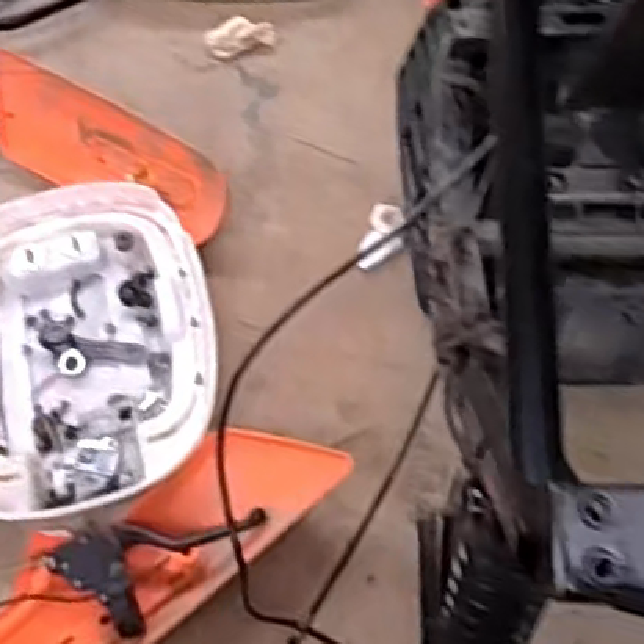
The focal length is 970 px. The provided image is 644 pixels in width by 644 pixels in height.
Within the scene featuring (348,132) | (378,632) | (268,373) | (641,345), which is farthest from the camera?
(348,132)

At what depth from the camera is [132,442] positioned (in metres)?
0.862

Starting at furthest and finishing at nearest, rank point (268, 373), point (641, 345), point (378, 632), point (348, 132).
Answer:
1. point (348, 132)
2. point (268, 373)
3. point (378, 632)
4. point (641, 345)

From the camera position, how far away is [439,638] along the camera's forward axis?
2.186 feet

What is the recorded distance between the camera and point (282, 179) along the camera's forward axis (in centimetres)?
108.4

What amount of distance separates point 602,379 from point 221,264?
0.455 meters

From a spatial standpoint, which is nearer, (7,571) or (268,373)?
(7,571)

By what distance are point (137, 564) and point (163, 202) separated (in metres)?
0.397

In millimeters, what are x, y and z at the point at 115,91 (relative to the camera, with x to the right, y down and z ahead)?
(-256, -285, 1169)

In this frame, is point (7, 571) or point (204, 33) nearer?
point (7, 571)

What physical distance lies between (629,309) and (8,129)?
733mm

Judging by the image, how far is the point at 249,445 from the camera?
0.818 meters

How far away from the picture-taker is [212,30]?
1.207 meters

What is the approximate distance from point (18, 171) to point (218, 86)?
0.870 ft

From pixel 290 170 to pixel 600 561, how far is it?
831 mm

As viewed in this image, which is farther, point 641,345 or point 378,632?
point 378,632

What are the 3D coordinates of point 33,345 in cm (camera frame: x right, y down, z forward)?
(-27.9, 2.3, 93.0)

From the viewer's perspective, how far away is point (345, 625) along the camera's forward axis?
787 mm

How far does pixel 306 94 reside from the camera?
1.163 metres

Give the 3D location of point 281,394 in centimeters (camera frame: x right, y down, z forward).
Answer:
(-3.8, 6.6, 90.9)

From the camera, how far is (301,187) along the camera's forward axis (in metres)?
1.077

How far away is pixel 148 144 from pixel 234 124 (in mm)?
111

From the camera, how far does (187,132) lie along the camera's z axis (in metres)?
1.133
